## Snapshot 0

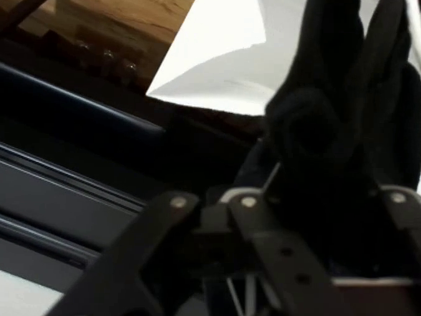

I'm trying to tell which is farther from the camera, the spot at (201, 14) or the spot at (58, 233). The farther one is the spot at (58, 233).
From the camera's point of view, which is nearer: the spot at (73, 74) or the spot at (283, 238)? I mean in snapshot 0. The spot at (283, 238) sits closer.
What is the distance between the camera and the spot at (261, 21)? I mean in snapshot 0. The depth is 206 millimeters.
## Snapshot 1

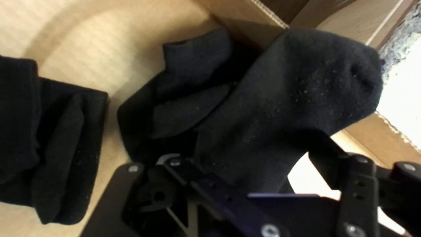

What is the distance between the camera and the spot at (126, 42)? The camera is 161 millimeters from the spot at (126, 42).
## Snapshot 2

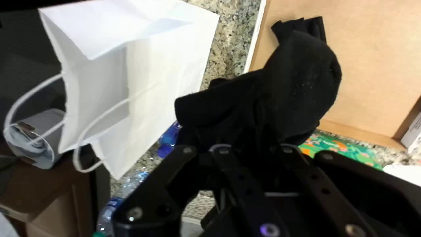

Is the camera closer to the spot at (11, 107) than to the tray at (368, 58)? No
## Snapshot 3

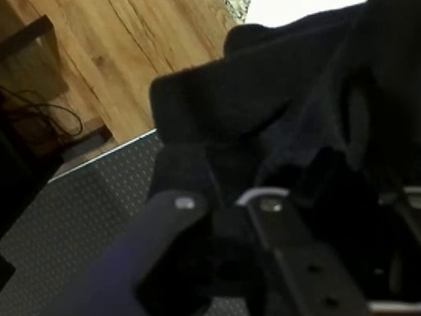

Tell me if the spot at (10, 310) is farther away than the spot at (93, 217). Yes
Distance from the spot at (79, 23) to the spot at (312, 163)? It's about 1567 millimeters.
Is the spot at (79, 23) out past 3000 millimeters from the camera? No
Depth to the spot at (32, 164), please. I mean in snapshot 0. I'd estimate 1161 millimeters.
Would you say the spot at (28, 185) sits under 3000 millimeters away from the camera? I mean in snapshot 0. Yes
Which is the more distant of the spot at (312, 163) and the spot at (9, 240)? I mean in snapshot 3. The spot at (9, 240) is the more distant one.
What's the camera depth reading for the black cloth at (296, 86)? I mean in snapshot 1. 143 millimeters or so.
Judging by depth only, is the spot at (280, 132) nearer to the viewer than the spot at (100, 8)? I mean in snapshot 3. Yes
